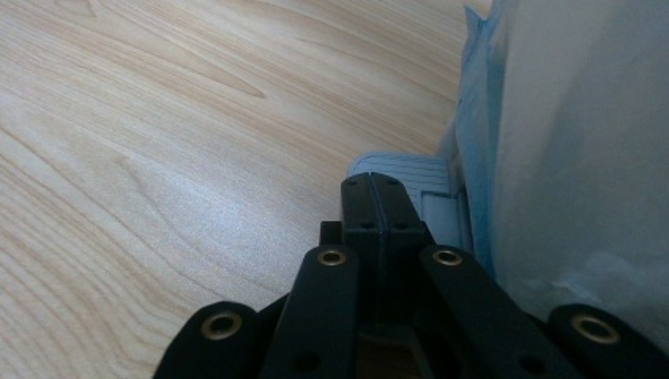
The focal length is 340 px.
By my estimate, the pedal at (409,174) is 10.8 centimeters from the camera.
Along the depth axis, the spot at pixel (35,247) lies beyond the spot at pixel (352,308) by 4.6 centimeters.
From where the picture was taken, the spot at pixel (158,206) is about 11.7 centimeters away.
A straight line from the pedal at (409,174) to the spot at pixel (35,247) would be 11.7 centimeters long.
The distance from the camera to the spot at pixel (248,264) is 11.2 centimeters.
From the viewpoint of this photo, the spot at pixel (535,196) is 7.4 centimeters away.
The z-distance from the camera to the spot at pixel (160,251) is 10.9 centimeters.
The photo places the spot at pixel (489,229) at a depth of 8.7 centimeters.
